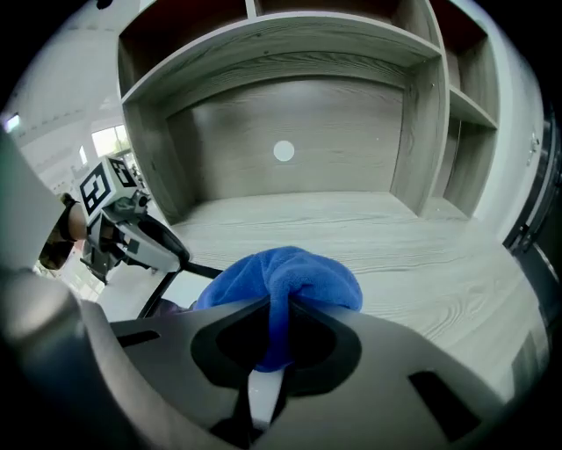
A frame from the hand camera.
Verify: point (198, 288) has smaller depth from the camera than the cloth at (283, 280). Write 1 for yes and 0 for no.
0

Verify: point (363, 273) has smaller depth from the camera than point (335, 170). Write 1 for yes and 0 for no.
1

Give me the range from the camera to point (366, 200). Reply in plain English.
I'd say 11.1 in.

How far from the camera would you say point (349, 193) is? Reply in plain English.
Close to 12.6 in.

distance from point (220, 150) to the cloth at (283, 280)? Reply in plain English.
approx 13.9 in

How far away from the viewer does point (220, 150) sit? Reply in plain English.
Roughly 11.9 in.

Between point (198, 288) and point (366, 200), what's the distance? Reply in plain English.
14.5 in or so.

